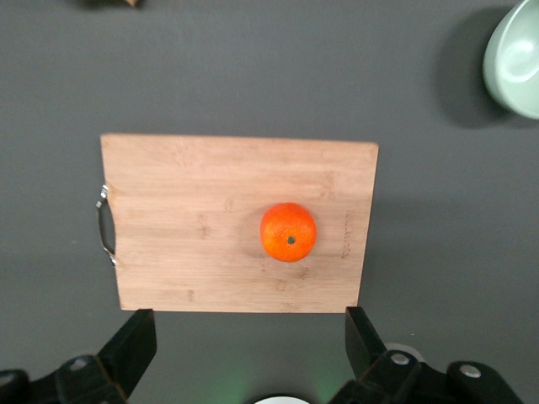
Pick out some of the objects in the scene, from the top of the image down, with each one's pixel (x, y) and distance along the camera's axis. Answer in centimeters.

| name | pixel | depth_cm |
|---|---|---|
| light green bowl | [511, 56] | 37.7 |
| wooden cutting board | [187, 211] | 41.3 |
| orange fruit | [288, 231] | 36.4 |

